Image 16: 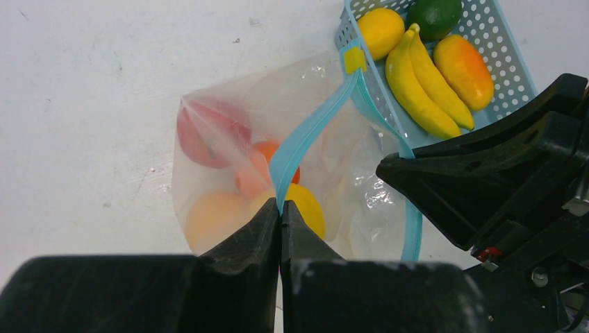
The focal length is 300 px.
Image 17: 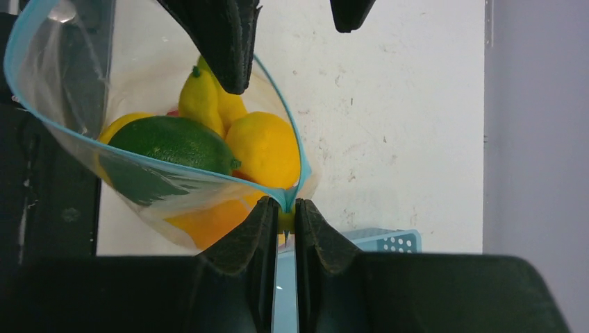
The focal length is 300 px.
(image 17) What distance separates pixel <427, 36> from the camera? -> Around 581 mm.
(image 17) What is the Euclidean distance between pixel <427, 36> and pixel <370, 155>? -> approx 276 mm
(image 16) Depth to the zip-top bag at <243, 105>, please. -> Estimated at 409 mm.
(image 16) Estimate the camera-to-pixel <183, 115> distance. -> Somewhere near 404 mm.
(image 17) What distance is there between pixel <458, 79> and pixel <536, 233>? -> Just about 342 mm.
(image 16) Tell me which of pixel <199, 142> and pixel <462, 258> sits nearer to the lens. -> Pixel <199, 142>, it seems.
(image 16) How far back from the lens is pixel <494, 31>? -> Roughly 415 mm.
